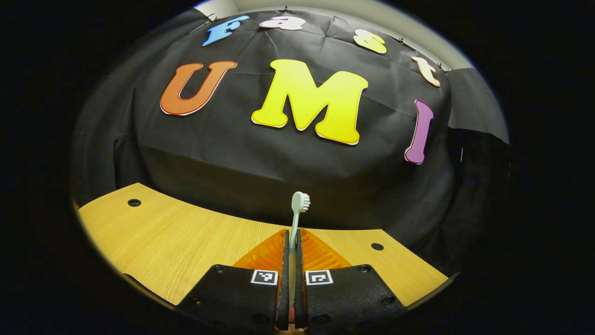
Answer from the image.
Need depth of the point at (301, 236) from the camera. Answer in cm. 12.8 centimeters
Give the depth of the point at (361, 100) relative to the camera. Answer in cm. 40.6 centimeters
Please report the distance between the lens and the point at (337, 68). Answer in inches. 15.2 inches
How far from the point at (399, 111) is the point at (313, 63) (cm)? 37.9 centimeters
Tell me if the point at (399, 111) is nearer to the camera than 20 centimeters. no
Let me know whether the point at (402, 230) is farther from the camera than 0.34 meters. yes
